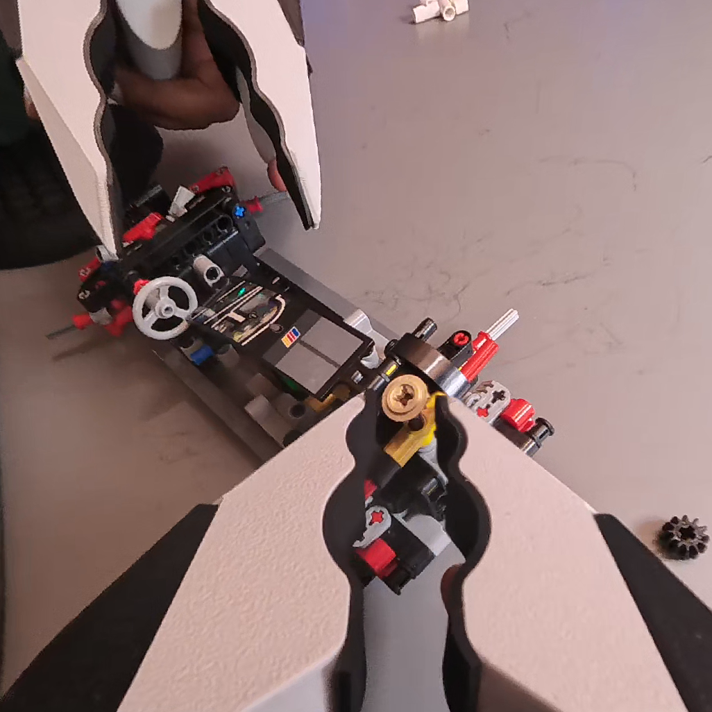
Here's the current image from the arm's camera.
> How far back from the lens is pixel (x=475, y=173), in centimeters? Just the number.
29.2
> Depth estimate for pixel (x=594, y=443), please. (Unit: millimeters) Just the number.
184
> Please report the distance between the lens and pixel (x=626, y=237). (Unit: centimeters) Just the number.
23.9
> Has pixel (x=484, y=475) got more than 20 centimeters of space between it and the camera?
No
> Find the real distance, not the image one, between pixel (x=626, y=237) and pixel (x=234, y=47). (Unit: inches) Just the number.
6.7
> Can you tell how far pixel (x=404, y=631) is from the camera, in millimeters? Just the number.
162
